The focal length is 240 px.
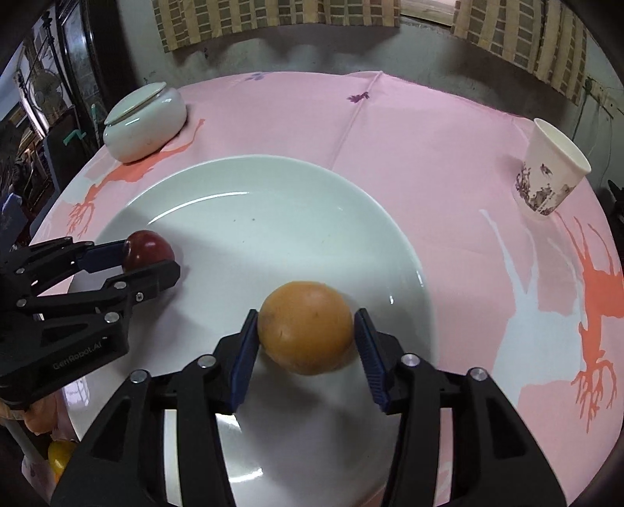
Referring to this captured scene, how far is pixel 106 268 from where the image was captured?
0.408ft

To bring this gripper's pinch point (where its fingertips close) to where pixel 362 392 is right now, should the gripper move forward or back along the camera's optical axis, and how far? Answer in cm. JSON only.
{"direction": "back", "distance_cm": 2.5}

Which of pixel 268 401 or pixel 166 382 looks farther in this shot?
pixel 268 401

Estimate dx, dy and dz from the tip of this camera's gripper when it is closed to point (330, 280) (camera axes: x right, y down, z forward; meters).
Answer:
(0.011, -0.021, 0.011)

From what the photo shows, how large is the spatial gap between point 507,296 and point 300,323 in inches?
5.74

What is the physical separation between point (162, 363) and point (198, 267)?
71mm

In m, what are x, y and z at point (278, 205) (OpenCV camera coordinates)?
(-0.022, -0.035, 0.167)

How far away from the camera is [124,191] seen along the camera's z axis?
0.726 ft

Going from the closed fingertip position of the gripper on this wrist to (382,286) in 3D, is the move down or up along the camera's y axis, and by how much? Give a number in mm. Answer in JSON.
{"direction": "up", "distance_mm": 19}

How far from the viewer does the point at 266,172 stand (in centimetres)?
16.9

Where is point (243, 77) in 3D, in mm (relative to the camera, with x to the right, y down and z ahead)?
(-126, -343, 358)

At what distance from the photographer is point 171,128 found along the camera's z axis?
257 mm

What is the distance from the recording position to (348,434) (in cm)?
9.3

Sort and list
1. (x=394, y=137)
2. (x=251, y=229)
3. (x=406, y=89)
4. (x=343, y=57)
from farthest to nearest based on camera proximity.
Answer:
(x=343, y=57)
(x=406, y=89)
(x=394, y=137)
(x=251, y=229)

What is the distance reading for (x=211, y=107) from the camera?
0.29 metres

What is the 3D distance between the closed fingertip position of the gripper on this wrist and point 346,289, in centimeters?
2.7

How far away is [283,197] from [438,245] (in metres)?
0.12

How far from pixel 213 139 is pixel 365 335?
256 mm

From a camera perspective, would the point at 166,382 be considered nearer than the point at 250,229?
Yes

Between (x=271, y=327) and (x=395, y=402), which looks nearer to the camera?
(x=395, y=402)

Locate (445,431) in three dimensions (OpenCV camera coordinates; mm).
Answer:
(78, 101, 92)

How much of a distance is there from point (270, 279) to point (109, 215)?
0.736ft

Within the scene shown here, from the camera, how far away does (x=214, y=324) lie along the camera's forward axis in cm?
13.4

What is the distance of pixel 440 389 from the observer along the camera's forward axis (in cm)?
6.4

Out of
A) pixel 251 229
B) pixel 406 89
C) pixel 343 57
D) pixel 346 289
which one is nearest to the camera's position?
pixel 346 289

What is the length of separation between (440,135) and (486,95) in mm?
666

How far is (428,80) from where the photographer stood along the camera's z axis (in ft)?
1.84
